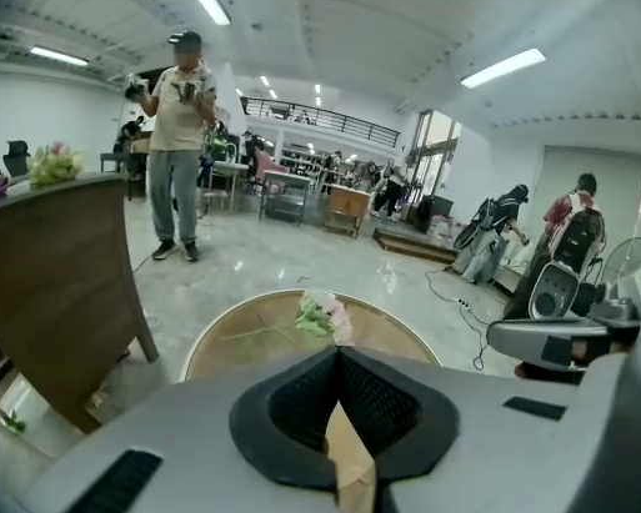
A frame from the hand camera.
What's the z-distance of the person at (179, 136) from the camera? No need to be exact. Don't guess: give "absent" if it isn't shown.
It's about 1.1 meters away.
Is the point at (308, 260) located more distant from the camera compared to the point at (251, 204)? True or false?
false
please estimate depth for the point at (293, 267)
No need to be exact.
Roughly 1.7 meters.
